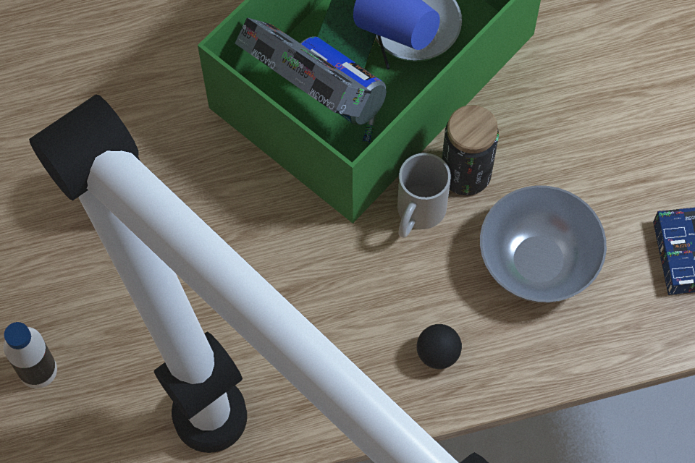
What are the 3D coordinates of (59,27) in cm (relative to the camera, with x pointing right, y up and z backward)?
(-40.1, 28.4, -220.8)

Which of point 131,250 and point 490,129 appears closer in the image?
point 131,250

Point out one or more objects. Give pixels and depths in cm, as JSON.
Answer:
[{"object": "bowl", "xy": [543, 244], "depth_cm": 207.1}, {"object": "ball", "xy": [439, 346], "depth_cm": 196.2}]

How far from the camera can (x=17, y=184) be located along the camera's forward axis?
2113 mm

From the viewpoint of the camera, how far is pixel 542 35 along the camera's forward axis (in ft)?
7.21

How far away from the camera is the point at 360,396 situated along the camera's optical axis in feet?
4.71

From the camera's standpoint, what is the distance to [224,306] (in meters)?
1.45

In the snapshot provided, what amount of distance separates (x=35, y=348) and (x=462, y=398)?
531mm

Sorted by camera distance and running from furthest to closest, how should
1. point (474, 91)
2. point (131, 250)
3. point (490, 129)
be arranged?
1. point (474, 91)
2. point (490, 129)
3. point (131, 250)

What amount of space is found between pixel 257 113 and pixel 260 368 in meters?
0.33

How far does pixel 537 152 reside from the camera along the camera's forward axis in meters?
2.13

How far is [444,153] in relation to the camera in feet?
6.68

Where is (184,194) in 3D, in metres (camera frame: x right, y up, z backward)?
(-0.216, 0.048, -2.106)

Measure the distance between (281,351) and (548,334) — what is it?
664 millimetres

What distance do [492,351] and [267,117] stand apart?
1.352 feet

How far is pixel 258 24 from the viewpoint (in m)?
2.02

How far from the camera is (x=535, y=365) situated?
2.01 m

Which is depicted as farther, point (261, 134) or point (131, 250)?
point (261, 134)
